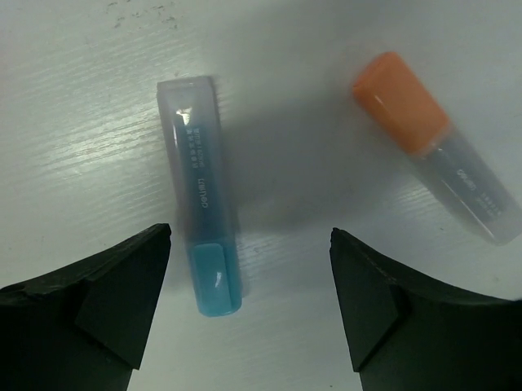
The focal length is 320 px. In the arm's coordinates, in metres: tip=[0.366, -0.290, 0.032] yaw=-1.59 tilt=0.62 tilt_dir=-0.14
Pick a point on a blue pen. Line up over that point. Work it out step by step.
Blue pen: pixel (185, 101)
Where the gripper would land: (246, 223)
Gap right in the picture ≈ -0.026 m
Gap up in the picture ≈ 0.060 m
Picture right, in the arm's axes = (cos(yaw), sin(yaw)) = (cos(-1.59), sin(-1.59)) = (-0.019, -1.000)
Picture up, in the arm's axes = (-sin(yaw), cos(yaw)) = (1.000, -0.019)
Move = gap right × picture right + gap up × picture up = -0.026 × (-0.019, -1.000) + 0.060 × (1.000, -0.019) = (0.060, 0.025) m
Target = tip + move = (0.366, -0.290) + (0.060, 0.025) = (0.426, -0.265) m
Length of the move = √(0.060² + 0.025²) = 0.065 m
Lined up before the move (within 0.02 m)? 0.065 ≥ 0.02, so no
